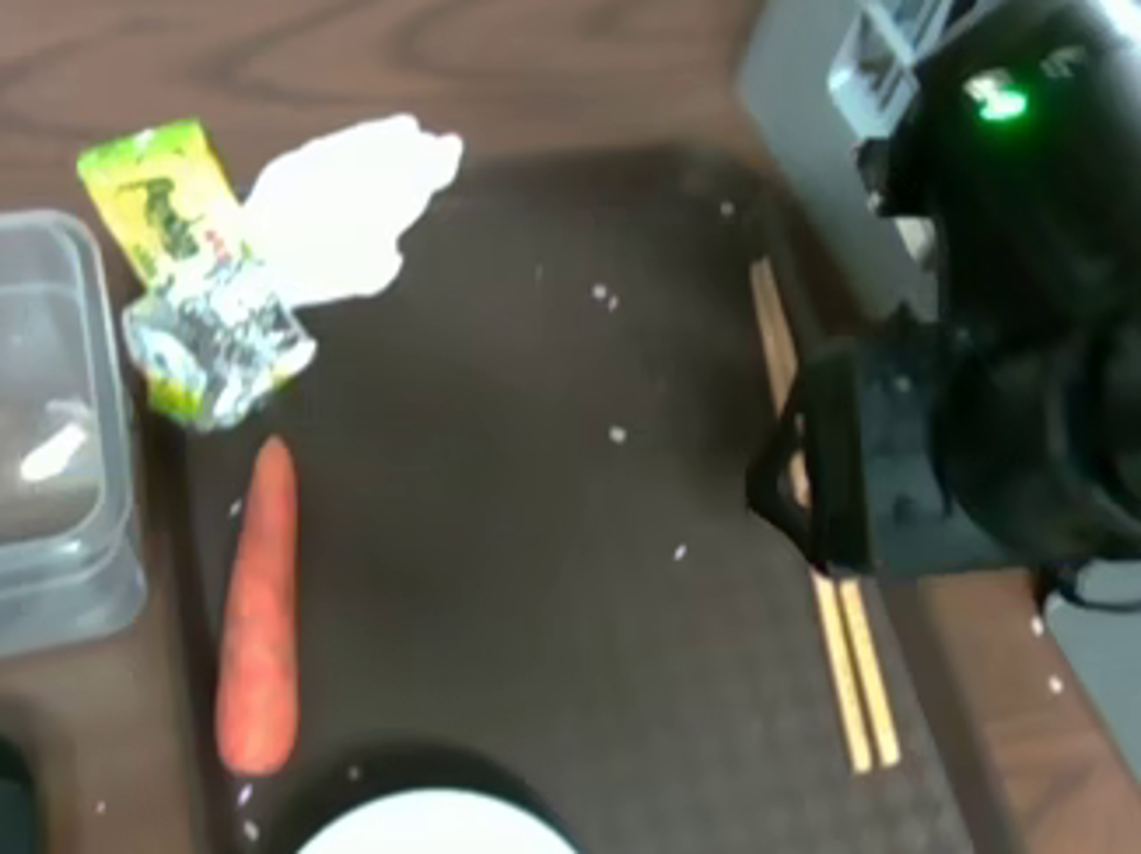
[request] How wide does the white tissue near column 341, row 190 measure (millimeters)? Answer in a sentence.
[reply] Side to side, the width of the white tissue near column 341, row 190 is about 94 millimeters.
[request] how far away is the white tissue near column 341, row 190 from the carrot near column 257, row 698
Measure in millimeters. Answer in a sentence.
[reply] The actual distance between the carrot near column 257, row 698 and the white tissue near column 341, row 190 is close to 232 millimeters.
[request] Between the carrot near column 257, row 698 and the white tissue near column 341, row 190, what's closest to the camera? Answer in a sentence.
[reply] Of the carrot near column 257, row 698 and the white tissue near column 341, row 190, the camera is closer to the carrot.
